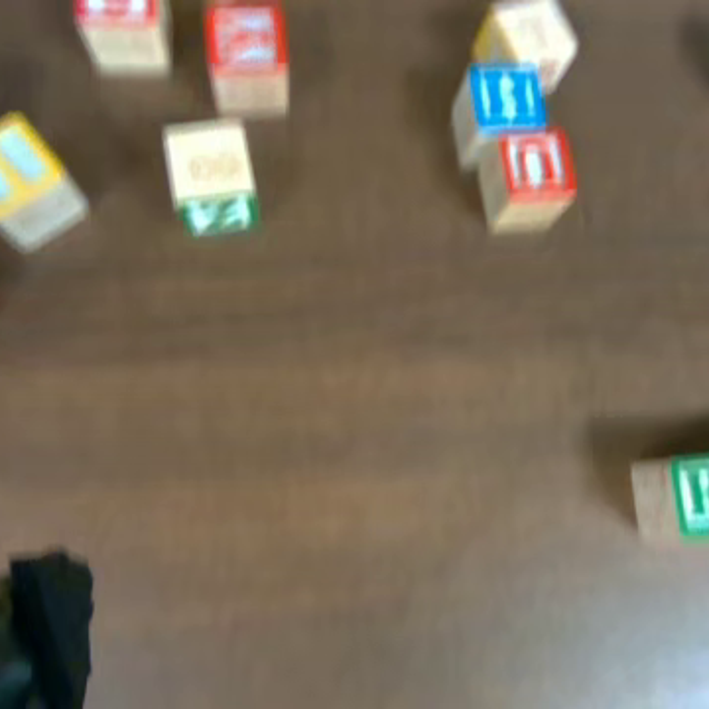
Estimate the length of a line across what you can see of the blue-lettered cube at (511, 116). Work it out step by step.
Physical size ≈ 4.0 cm
Edge pixels: (453, 116), (546, 116)
Size in the image = 546 − 453 = 93 px
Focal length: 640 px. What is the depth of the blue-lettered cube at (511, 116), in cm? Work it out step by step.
Depth = focal length × physical size / size in the image = 640 × 4.0 / 93 = 27.5 cm
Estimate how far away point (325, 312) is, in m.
0.269
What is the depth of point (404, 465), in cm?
26.1
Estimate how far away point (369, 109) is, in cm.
29.2
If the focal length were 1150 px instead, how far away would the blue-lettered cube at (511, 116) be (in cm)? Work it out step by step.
Depth = focal length × physical size / size in the image = 1150 × 4.0 / 93 = 49.5 cm
